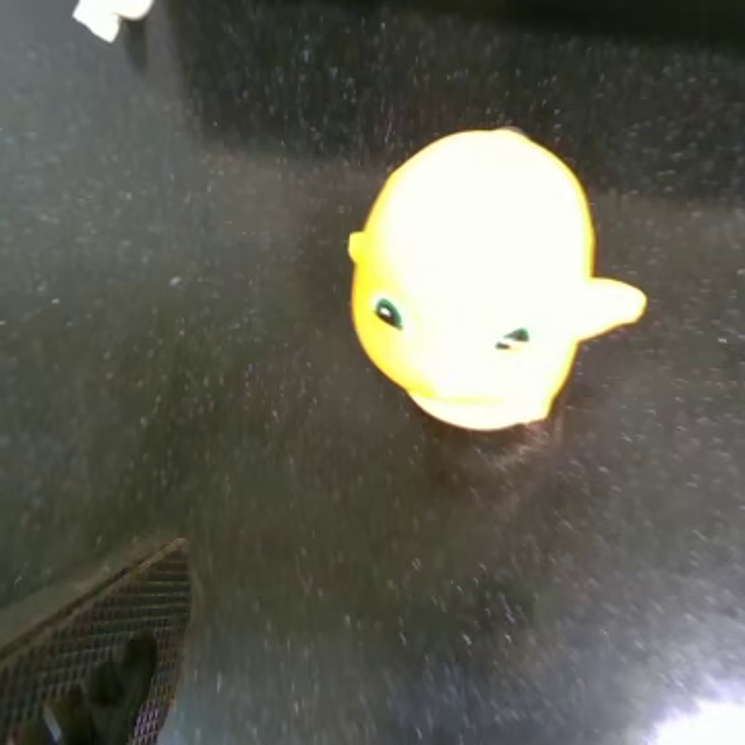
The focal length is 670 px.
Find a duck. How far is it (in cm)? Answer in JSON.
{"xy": [479, 280], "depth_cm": 14.7}
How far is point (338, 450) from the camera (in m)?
0.27
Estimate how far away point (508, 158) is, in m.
0.16
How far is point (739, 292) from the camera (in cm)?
29.2
